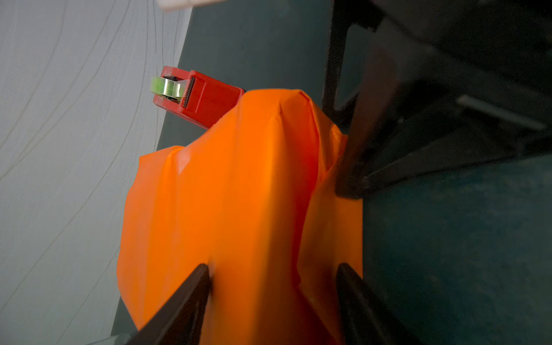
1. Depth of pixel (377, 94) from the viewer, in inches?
2.4 inches
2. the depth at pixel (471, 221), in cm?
9.1 centimeters
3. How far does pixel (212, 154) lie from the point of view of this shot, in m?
0.112 meters
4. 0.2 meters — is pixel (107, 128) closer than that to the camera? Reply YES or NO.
NO
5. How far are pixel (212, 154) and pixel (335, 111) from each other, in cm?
8.4 centimeters
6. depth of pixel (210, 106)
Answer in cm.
20.3 centimeters
